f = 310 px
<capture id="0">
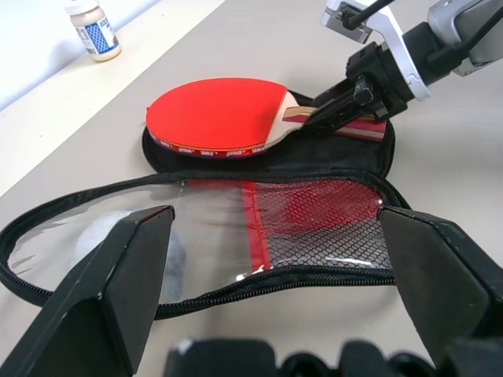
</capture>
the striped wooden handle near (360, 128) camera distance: 11.7 inches
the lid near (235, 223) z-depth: 9.6 inches
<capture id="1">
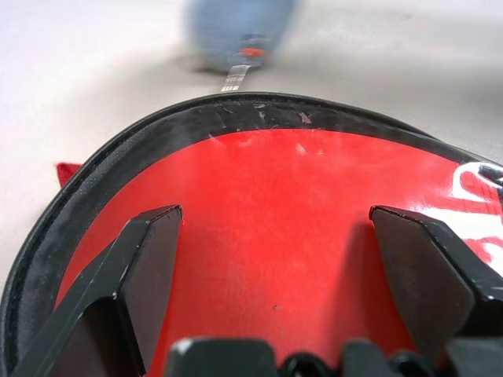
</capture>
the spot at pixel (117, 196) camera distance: 4.6 inches
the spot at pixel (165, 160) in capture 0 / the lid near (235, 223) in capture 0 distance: 4.8 inches
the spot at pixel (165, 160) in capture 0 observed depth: 12.6 inches
